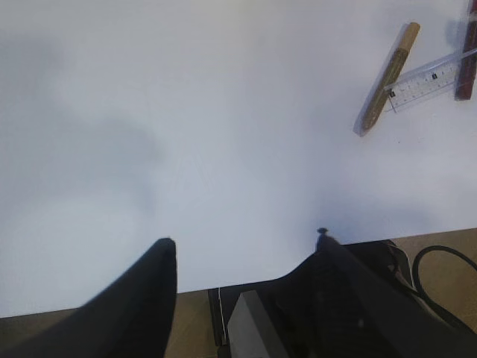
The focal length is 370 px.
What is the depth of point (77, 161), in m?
0.349
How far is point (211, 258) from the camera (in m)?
0.358
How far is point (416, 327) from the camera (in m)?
0.070
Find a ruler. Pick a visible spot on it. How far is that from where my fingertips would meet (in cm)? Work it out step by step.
Where the fingertips would meet: pixel (245, 263), depth ≈ 12.0 cm
Ruler: pixel (434, 78), depth ≈ 39.1 cm
Ahead = object depth − fingertip depth = 39.1 − 12.0 = 27.1 cm
Right of the fingertips ≈ 20.5 cm
Down from the fingertips ≈ -12.5 cm
Distance = √(ahead² + right² + down²) = √(27.1² + 20.5² + (-12.5)²) = 36.2 cm
